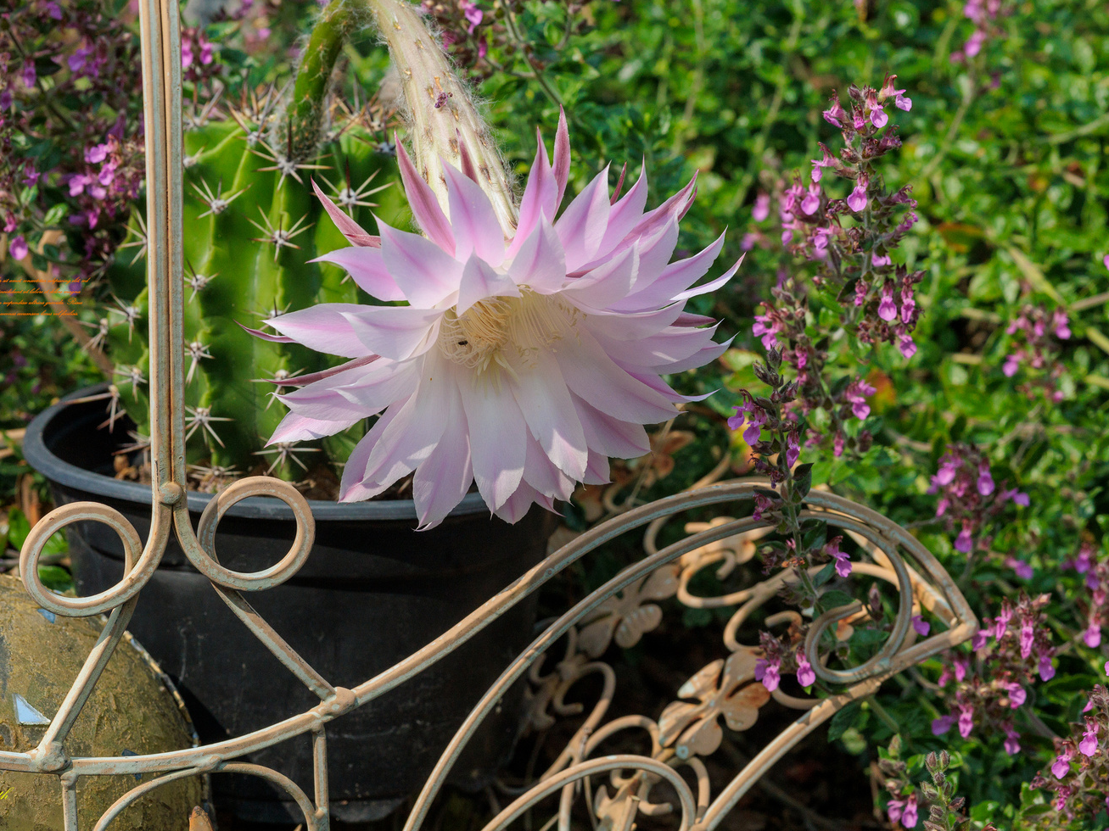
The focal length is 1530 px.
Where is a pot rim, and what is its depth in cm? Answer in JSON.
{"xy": [202, 499], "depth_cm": 35.7}
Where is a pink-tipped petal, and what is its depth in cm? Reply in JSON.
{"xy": [445, 466], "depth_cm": 32.6}
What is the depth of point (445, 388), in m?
0.33
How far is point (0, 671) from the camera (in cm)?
34.4
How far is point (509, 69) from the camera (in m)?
0.45
